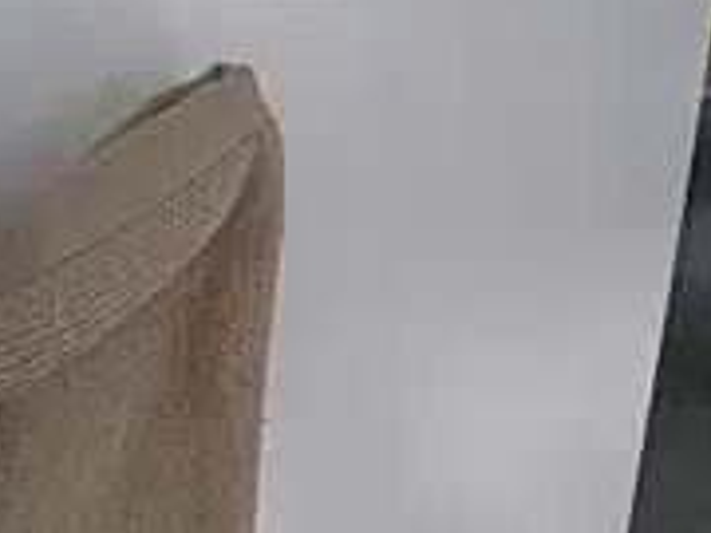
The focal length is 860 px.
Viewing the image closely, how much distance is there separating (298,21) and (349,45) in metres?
0.03

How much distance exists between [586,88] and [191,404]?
0.908 ft

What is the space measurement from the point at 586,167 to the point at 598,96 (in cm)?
3.5

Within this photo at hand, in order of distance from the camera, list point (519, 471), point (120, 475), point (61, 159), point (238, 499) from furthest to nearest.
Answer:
point (519, 471), point (238, 499), point (120, 475), point (61, 159)

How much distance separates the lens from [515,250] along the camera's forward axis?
0.41 m

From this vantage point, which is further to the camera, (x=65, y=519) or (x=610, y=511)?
(x=610, y=511)

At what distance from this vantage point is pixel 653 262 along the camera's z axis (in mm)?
563

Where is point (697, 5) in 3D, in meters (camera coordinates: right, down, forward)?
(0.195, -0.150, 0.536)

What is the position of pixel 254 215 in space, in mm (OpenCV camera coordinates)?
(-30, -15, 252)

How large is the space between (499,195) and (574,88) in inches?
3.08

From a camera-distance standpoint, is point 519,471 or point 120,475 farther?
point 519,471

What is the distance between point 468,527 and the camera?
0.42m

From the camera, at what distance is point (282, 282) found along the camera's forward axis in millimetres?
281

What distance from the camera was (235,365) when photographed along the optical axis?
261 mm

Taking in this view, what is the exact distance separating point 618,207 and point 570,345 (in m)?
0.08

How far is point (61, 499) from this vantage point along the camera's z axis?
221mm

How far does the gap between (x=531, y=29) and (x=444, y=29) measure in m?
0.07

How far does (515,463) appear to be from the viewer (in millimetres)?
455

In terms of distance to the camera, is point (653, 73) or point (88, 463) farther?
point (653, 73)

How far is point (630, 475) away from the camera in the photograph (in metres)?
0.60

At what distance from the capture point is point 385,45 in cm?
30.5

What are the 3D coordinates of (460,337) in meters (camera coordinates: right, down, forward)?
(0.044, 0.032, 0.384)

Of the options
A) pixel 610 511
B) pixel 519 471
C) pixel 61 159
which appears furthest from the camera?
pixel 610 511
